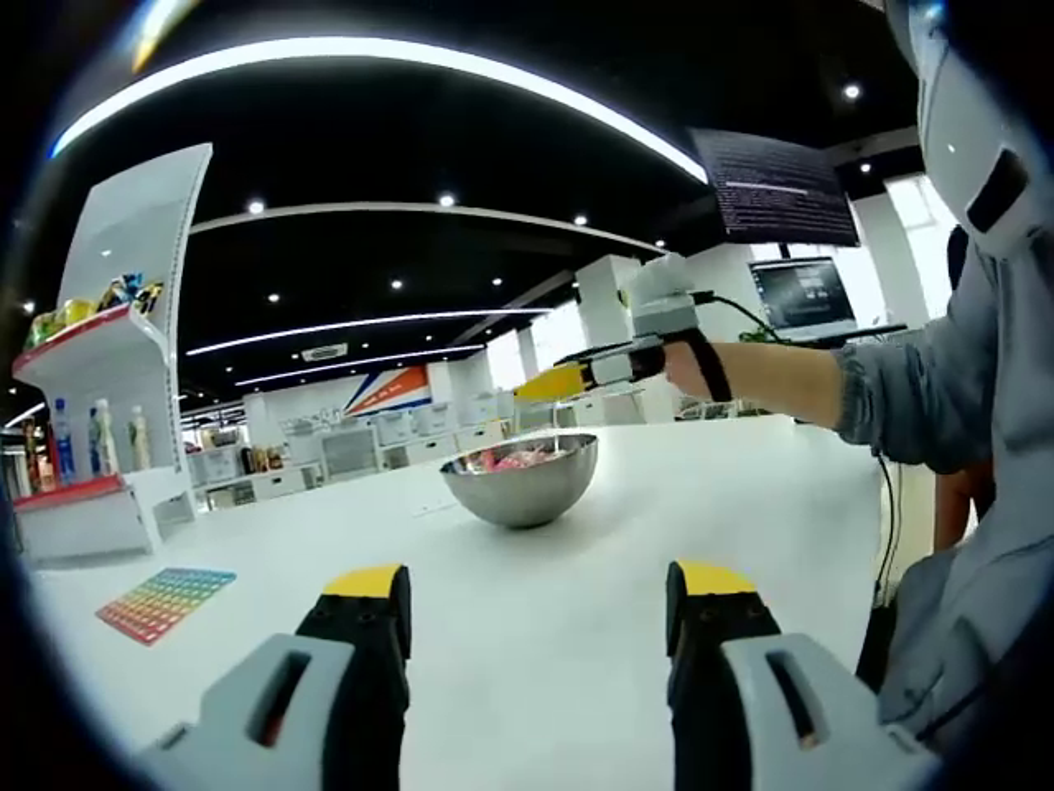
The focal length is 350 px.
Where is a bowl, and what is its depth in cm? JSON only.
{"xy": [532, 495], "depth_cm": 34.8}
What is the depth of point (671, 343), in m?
0.305
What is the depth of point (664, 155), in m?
2.116
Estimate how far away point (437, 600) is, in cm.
25.7
